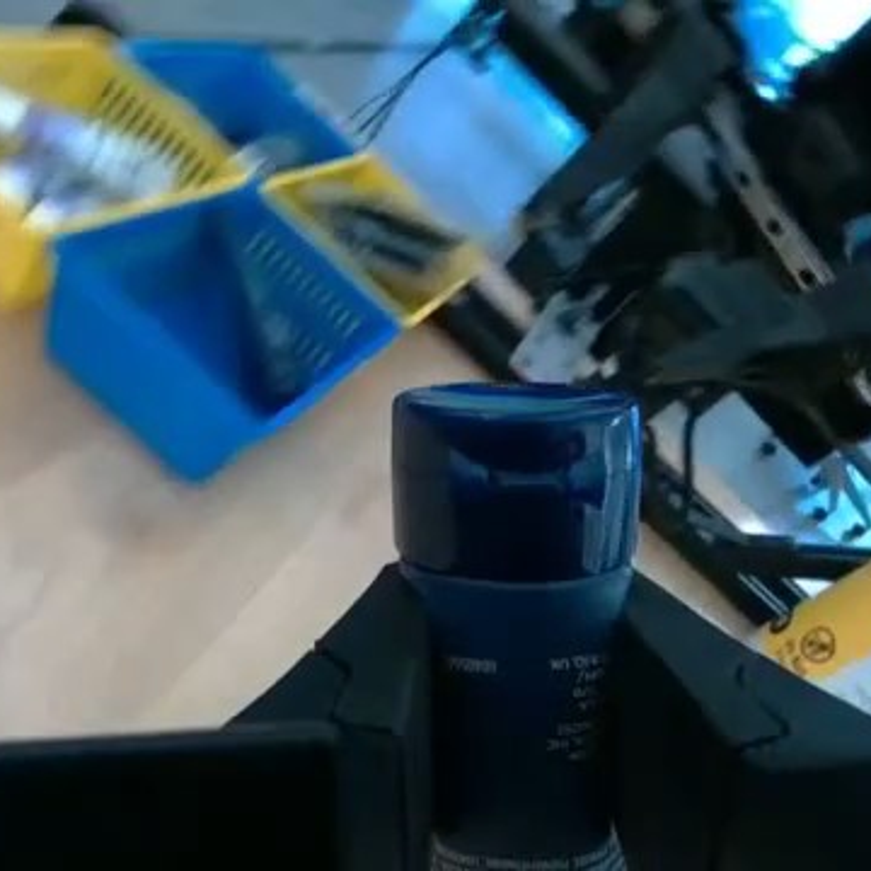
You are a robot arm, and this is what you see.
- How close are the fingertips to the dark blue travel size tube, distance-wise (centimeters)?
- About 3.5 cm
